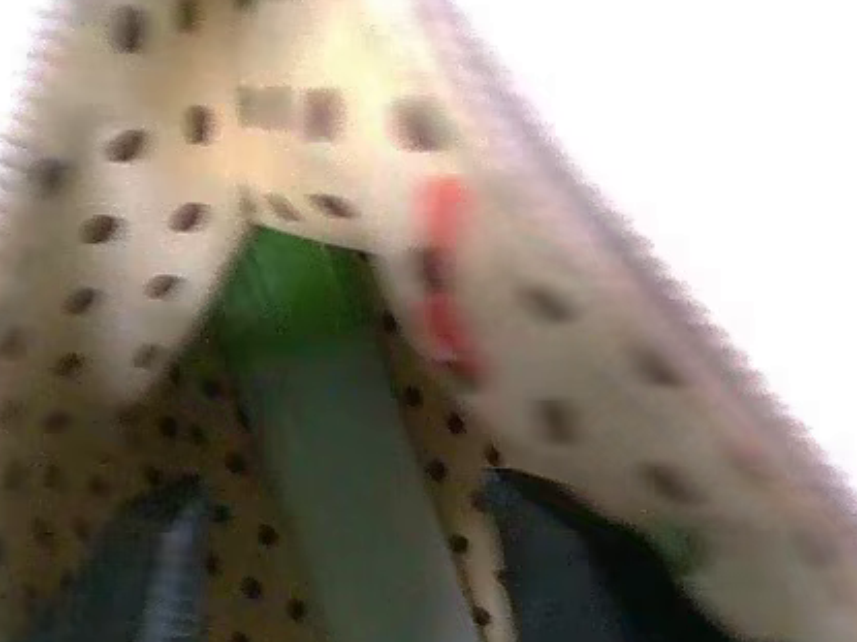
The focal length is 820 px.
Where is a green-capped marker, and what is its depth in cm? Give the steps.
Location: (294, 318)
Opposite edges: (293, 529), (425, 488)
Size in the image = √((425 − 293)² + (529 − 488)²) = 138 px
True size ≈ 2.0 cm
Depth = focal length × true size ÷ size in the image = 820 × 2.0 ÷ 138 = 11.9 cm
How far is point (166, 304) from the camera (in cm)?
9.9
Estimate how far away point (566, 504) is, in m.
0.08
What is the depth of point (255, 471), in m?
0.12
